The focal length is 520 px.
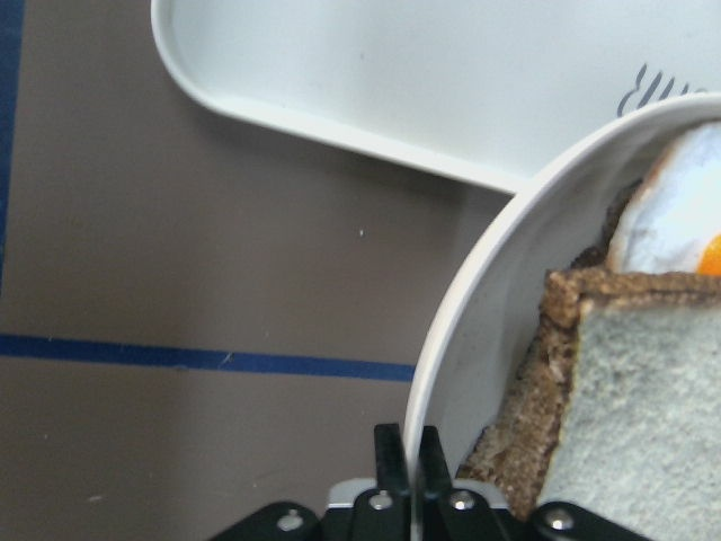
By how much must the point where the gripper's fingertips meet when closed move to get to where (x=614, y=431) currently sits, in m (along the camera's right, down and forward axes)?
(0.065, -0.009, 0.000)

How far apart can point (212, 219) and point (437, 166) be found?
0.372ft

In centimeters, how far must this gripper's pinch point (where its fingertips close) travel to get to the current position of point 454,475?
2.6

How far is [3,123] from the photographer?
0.204 metres

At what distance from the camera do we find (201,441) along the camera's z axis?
26.1cm

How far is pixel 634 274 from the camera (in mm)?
150

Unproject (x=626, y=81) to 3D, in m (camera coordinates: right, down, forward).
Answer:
(0.146, -0.106, 0.289)

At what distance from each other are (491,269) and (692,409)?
0.084 metres

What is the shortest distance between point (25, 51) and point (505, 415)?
0.223 metres

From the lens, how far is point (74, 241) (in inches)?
8.74

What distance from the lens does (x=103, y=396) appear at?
24.1cm

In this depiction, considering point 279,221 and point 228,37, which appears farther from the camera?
point 279,221

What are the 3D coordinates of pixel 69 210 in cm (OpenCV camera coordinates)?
(-12.3, -2.6, 21.8)

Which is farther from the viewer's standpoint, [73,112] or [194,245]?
[194,245]

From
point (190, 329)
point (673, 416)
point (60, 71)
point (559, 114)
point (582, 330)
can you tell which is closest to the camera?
point (582, 330)

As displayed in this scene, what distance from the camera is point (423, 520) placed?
0.122 meters

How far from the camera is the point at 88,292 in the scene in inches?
8.99

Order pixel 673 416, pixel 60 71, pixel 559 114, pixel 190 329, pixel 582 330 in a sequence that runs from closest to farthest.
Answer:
1. pixel 582 330
2. pixel 673 416
3. pixel 60 71
4. pixel 190 329
5. pixel 559 114

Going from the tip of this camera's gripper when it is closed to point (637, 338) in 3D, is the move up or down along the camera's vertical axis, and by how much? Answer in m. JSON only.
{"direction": "up", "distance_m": 0.038}

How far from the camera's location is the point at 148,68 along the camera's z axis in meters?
0.216

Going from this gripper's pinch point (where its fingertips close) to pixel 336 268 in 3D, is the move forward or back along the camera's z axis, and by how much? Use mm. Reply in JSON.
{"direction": "forward", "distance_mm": 102}

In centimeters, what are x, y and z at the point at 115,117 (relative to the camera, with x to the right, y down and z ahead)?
(-10.3, -6.4, 21.6)

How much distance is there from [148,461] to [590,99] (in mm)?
297

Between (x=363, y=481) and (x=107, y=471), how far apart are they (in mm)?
182

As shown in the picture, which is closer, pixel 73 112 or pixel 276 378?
pixel 73 112

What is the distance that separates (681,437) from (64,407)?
0.248 metres

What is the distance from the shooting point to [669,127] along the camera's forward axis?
0.156 m
